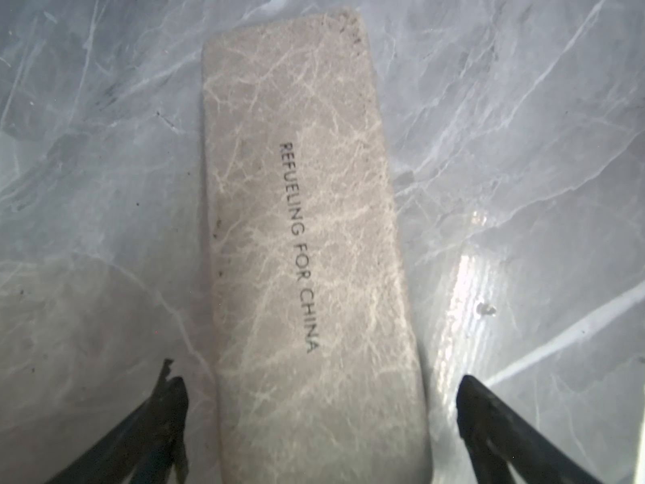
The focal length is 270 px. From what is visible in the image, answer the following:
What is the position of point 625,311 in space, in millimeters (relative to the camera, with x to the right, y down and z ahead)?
(130, 28, 115)

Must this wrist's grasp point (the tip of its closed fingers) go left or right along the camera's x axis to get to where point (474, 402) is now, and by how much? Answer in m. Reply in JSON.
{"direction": "right", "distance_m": 0.046}

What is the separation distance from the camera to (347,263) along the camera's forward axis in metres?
0.095

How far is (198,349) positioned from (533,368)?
0.146m

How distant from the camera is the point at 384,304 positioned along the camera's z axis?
9.2cm

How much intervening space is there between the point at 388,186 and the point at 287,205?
0.124 feet

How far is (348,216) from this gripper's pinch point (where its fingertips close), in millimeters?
58

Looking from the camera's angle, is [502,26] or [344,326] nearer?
[344,326]

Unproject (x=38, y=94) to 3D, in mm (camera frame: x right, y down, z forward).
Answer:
(-154, -75, 146)

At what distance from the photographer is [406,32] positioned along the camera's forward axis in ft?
0.451

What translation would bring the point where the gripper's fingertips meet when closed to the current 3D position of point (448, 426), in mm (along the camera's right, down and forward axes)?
(52, 23, 18)

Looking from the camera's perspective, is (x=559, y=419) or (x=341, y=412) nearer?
(x=341, y=412)

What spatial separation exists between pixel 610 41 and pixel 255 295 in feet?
0.660

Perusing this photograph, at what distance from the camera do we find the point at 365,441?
86 millimetres

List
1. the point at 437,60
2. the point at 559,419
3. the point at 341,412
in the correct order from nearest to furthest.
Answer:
1. the point at 341,412
2. the point at 559,419
3. the point at 437,60

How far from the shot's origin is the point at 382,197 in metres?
0.099

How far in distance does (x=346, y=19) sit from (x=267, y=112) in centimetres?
5.3

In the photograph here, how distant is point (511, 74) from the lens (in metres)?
0.131

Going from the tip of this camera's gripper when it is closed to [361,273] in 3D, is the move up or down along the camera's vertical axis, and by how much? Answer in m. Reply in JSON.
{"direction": "up", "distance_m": 0.039}

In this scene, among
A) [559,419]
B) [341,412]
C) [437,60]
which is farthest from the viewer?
[437,60]

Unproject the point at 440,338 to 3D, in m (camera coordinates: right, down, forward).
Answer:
(0.051, 0.039, 0.118)

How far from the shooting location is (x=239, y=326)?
0.093 m

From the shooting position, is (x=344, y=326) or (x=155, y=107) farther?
(x=155, y=107)

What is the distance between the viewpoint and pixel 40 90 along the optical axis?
147 mm

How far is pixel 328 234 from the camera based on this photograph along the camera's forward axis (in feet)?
0.318

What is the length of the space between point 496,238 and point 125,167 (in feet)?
0.598
